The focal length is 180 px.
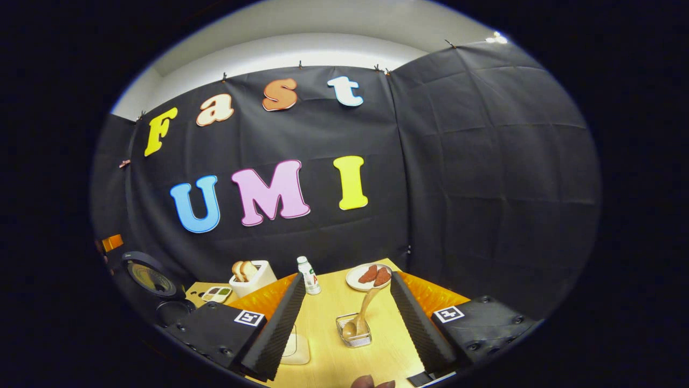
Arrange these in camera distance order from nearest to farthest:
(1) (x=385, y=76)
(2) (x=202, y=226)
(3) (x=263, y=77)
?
(2) (x=202, y=226)
(3) (x=263, y=77)
(1) (x=385, y=76)

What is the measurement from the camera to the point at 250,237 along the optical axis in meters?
0.764

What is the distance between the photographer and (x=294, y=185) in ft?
2.730

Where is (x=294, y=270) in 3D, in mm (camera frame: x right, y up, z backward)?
(-270, -463, -822)

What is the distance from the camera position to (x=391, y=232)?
38.98 inches

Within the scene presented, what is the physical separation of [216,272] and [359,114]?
1.350m

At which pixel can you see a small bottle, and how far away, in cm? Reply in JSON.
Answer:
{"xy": [308, 274], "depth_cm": 57.0}

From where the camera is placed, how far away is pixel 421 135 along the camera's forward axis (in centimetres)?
92.8

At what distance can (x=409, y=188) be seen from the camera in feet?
3.330

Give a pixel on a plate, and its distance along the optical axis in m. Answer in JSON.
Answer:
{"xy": [355, 278], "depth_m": 0.656}

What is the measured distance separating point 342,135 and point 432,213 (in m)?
0.716

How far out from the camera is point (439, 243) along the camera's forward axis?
852mm

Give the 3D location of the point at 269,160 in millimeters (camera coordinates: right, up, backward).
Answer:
(-373, 190, -796)

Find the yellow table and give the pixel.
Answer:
(328, 355)

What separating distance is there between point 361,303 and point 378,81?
1.491 m

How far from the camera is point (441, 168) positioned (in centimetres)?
84.0

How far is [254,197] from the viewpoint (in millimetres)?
774

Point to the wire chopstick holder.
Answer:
(354, 335)

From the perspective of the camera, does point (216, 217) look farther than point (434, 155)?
No

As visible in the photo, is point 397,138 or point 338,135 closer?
point 338,135

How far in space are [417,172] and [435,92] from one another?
604 millimetres

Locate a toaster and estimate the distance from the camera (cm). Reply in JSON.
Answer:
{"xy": [256, 280], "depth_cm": 50.3}
